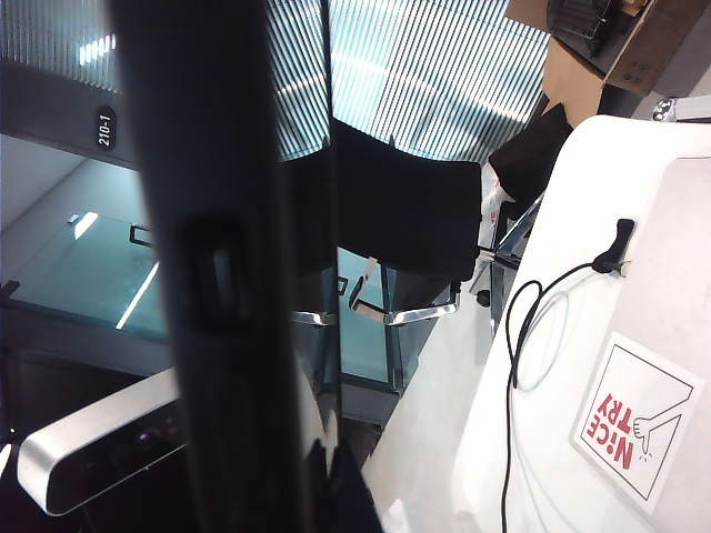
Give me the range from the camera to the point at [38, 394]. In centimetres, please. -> 319.5 cm
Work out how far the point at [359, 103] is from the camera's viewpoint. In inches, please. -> 84.3 in
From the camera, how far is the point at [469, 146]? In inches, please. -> 89.0 in
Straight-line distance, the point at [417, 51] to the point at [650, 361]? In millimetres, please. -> 1924 mm
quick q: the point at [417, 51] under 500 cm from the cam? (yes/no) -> yes
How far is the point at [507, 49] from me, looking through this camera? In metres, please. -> 2.034 m
